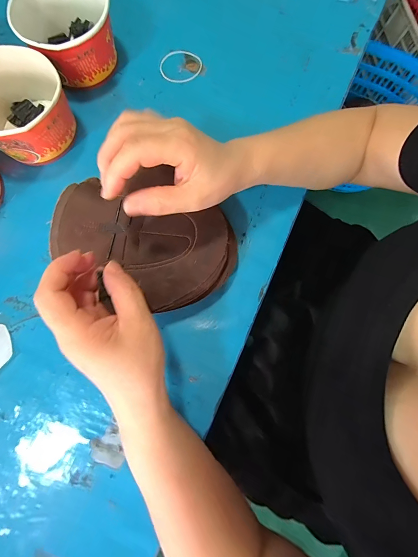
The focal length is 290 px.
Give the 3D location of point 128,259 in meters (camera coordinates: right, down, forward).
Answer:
(-0.081, -0.023, 0.284)

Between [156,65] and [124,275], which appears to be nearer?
[124,275]

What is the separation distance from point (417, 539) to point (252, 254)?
0.239 m

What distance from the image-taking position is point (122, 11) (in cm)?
36.6

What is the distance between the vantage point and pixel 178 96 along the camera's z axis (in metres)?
0.362

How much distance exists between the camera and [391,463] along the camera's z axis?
0.690 feet

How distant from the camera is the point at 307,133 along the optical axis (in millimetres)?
278

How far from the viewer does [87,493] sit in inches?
12.41

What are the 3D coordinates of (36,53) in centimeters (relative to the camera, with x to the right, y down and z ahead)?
(-19.3, -25.2, 27.0)

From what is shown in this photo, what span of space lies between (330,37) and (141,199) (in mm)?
418

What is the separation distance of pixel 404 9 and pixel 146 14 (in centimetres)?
104.6

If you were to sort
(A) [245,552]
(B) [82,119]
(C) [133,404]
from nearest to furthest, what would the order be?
1. (C) [133,404]
2. (A) [245,552]
3. (B) [82,119]

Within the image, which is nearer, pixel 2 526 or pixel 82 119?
pixel 2 526

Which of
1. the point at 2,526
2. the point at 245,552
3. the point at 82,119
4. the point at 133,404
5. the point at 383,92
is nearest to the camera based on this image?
the point at 133,404

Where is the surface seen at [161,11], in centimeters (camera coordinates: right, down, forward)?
(-7.4, -41.6, 37.1)

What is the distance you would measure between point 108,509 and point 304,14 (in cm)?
67.5

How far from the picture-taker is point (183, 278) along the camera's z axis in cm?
28.5

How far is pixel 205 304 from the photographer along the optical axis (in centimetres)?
33.4

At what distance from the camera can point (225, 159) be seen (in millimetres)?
222

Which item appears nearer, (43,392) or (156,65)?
(43,392)

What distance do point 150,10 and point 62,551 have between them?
672mm

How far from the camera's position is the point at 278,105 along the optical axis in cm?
36.8

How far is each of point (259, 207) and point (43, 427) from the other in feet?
1.107
